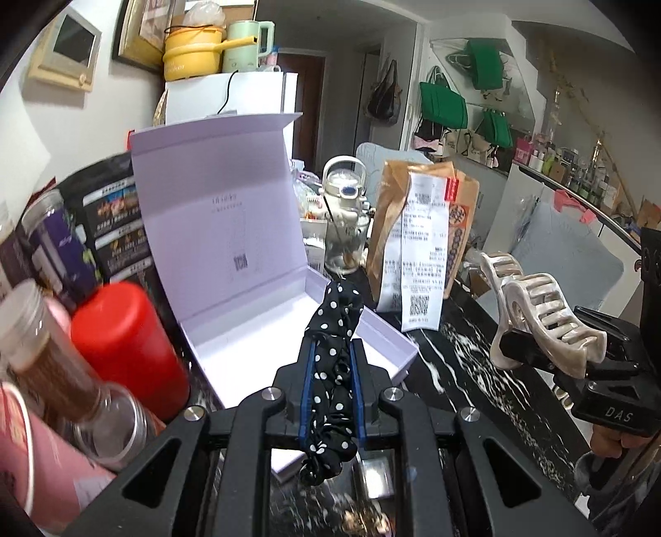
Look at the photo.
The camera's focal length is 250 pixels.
is the black polka-dot scrunchie located at (x=333, y=371) behind the red canister located at (x=124, y=343) depth-wise
Answer: No.
Estimate how far from the lens the point at (x=182, y=91) is. Use a full sentence.
Answer: Relative to the camera, the point at (x=182, y=91) sits at a depth of 606 millimetres.
For the point at (x=412, y=329) and the point at (x=326, y=184), which is farther from the camera? Use a full sentence.
Answer: Of the point at (x=412, y=329) and the point at (x=326, y=184), the one with the larger depth is the point at (x=326, y=184).
Does the clip located at (x=533, y=314) lie beyond 80 millimetres of the camera?
Answer: Yes.
Say how much deeper the point at (x=520, y=250) sits than the lilac gift box located at (x=248, y=331). Use a full sentence.
Answer: The difference in camera distance, the point at (x=520, y=250) minus the lilac gift box located at (x=248, y=331), is 396 millimetres.
At what distance from the camera does the point at (x=310, y=350) appear? Tell me briefly.
Answer: The point at (x=310, y=350) sits 107 millimetres from the camera.
